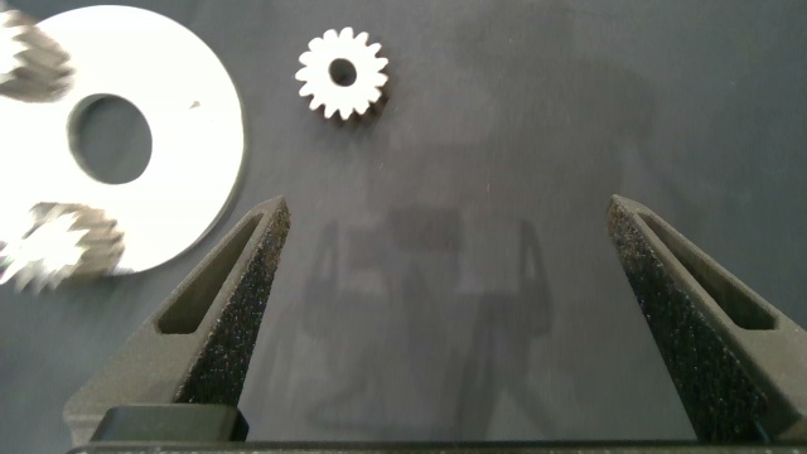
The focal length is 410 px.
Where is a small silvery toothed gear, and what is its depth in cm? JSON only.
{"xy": [68, 245], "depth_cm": 18.5}
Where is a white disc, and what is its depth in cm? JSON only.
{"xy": [141, 61], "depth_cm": 21.0}
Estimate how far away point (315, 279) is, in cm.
22.3
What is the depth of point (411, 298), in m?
0.22
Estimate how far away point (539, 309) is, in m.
0.22
